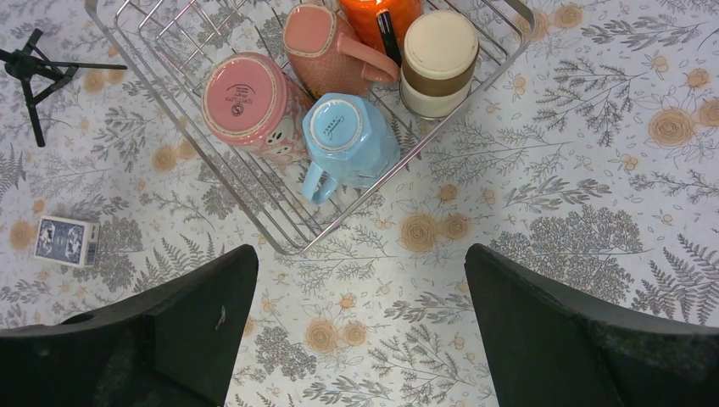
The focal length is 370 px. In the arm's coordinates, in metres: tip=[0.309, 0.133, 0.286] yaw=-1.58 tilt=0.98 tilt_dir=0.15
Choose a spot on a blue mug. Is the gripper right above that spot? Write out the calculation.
Blue mug: pixel (348, 135)
Going straight down, the gripper lands at: (421, 243)
Error right in the image ≈ -0.048 m
Error up in the image ≈ 0.093 m
Image right, in the arm's axes = (cos(yaw), sin(yaw)) = (cos(-1.58), sin(-1.58)) = (-0.009, -1.000)
Image up, in the arm's axes = (-sin(yaw), cos(yaw)) = (1.000, -0.009)
Move = error right · image right + error up · image up = -0.048 · (-0.009, -1.000) + 0.093 · (1.000, -0.009) = (0.093, 0.047) m
Target = tip + move = (0.309, 0.133) + (0.093, 0.047) = (0.402, 0.180) m
Distance to move = √(0.093² + 0.047²) = 0.104 m
Lined up (within 0.02 m)? 0.104 ≥ 0.02, so no
